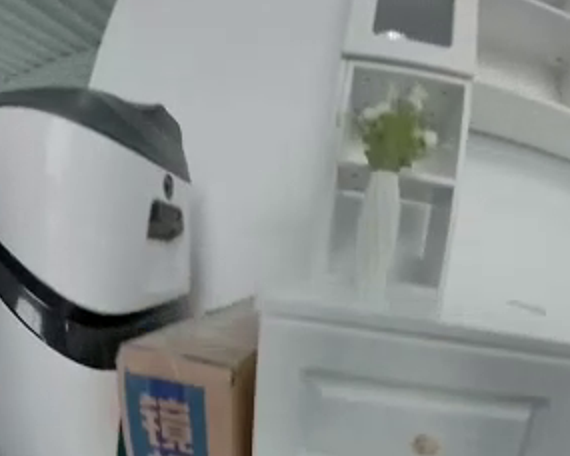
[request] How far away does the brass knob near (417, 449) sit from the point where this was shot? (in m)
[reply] 0.246
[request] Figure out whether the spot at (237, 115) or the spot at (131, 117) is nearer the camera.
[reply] spot at (131, 117)
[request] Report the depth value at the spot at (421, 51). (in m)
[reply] 0.641
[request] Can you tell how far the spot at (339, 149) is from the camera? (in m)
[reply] 0.672
